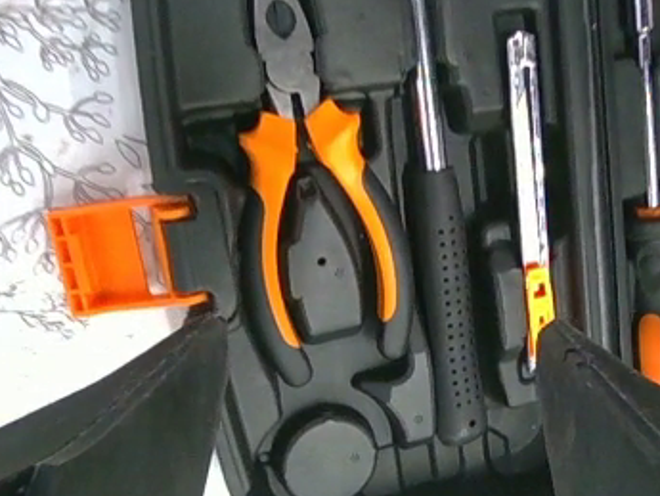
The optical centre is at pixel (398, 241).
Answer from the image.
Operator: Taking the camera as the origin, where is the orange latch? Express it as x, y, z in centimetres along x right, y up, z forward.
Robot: (-9.9, -0.2, 24.5)
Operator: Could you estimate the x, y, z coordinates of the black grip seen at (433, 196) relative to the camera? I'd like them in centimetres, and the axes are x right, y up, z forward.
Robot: (1.2, 1.5, 25.9)
